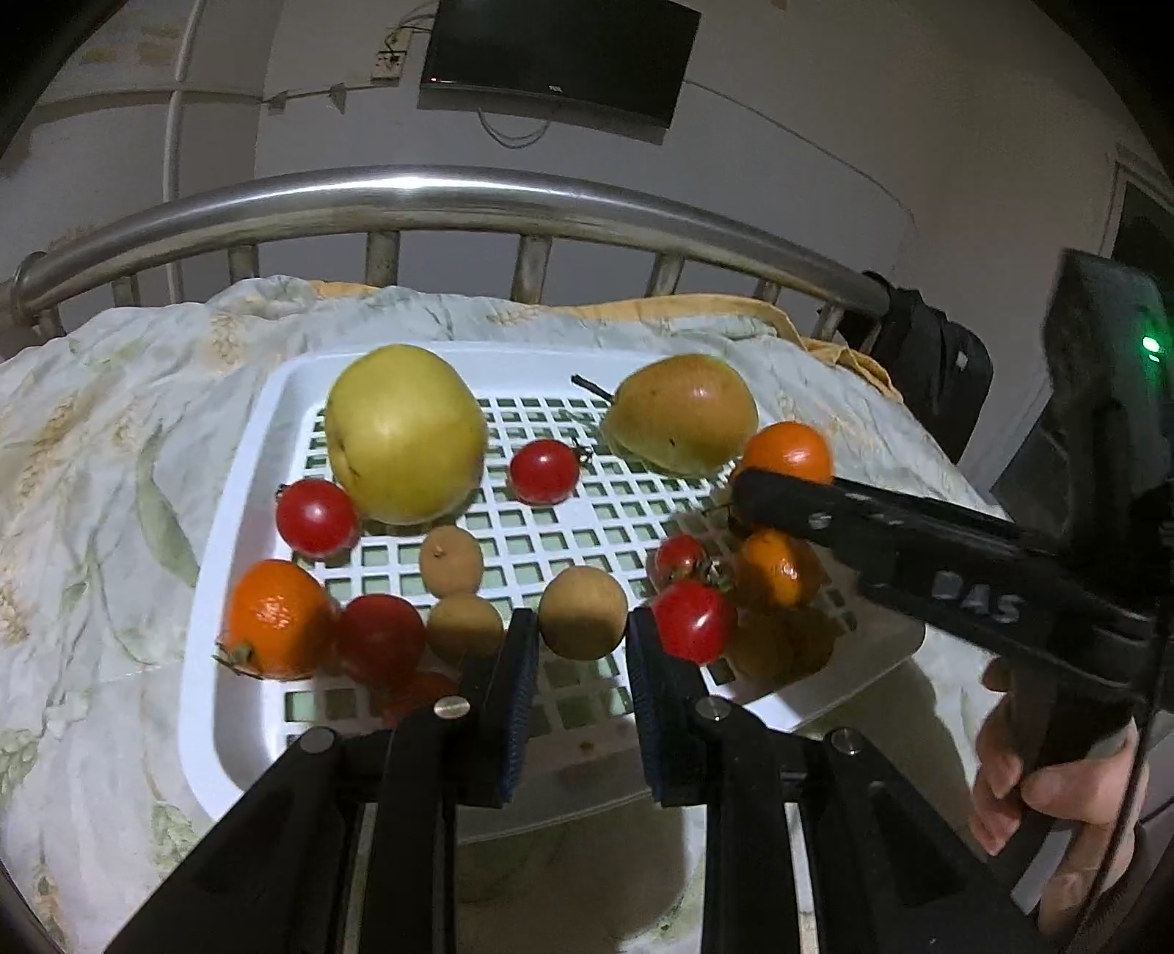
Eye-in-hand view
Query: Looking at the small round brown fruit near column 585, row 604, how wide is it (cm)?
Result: about 2.4 centimeters
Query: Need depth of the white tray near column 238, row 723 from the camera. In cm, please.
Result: about 9.7 centimeters
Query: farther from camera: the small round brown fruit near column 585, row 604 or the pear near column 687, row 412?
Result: the pear
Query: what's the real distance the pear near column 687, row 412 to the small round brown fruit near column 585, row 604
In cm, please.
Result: about 13.6 centimeters
